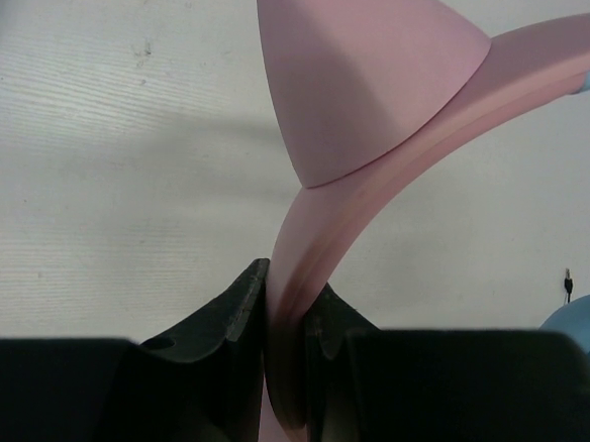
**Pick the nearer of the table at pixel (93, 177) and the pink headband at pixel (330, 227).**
The pink headband, I think.

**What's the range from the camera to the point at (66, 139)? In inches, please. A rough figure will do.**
Roughly 11 inches from the viewpoint.

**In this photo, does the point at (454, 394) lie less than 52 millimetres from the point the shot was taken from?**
yep

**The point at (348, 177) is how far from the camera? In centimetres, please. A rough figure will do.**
Looks like 10 centimetres.

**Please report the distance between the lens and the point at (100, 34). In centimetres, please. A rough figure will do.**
About 28 centimetres.

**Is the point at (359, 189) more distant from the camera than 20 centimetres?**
nope

